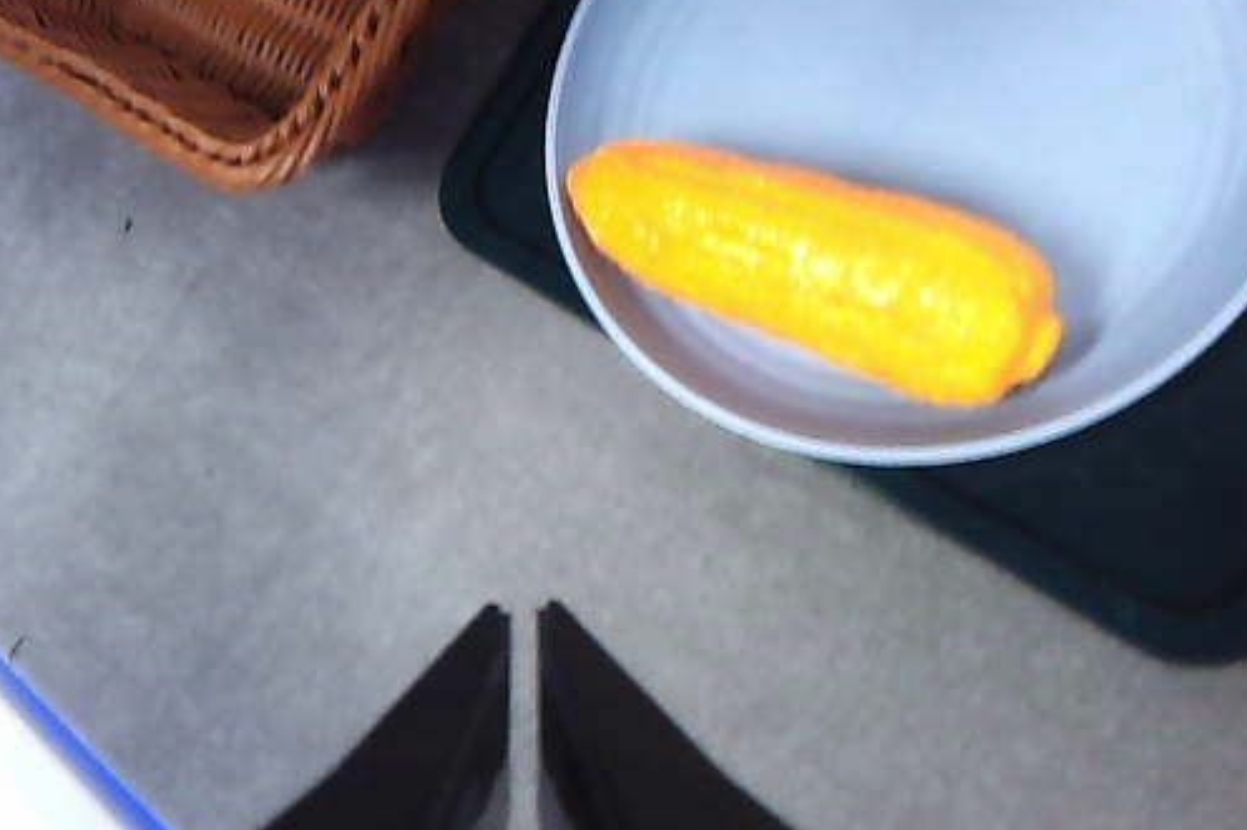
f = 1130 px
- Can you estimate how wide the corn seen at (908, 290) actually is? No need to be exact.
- That'd be about 43 millimeters.
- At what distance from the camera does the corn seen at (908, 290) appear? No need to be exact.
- Looks like 278 millimeters.
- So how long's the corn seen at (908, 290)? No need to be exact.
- 136 millimeters.
